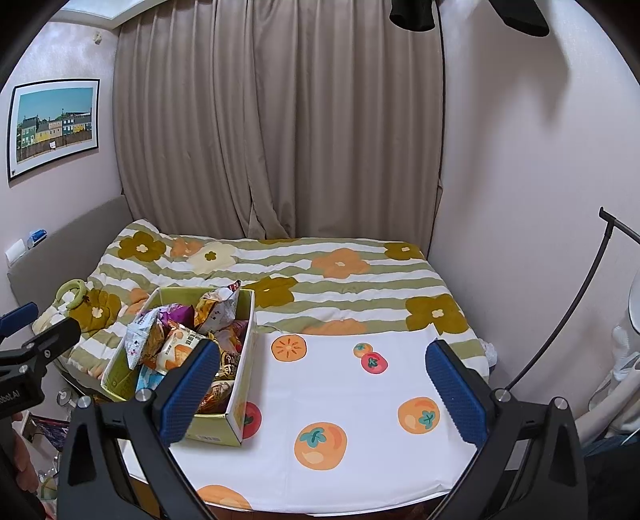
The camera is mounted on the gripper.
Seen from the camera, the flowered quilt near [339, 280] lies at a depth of 119.8 cm.
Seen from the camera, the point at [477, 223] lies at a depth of 110.3 cm.
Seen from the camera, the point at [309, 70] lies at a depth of 111.2 cm.
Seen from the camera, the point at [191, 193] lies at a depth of 151.7 cm.
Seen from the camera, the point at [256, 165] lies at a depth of 136.9 cm.
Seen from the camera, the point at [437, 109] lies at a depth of 120.1 cm.
